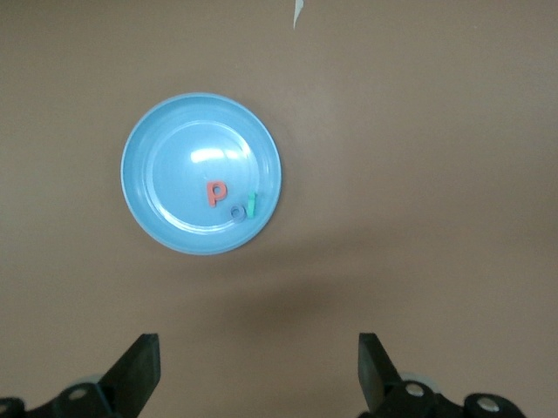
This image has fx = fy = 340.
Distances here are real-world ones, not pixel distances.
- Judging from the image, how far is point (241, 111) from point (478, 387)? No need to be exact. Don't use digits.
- fifty centimetres
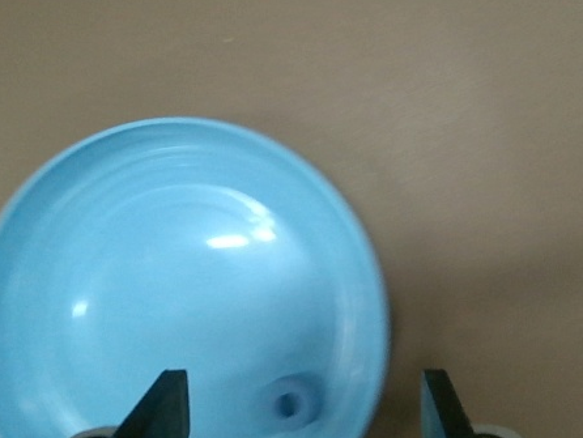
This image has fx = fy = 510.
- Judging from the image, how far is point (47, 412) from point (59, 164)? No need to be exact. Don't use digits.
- twelve centimetres
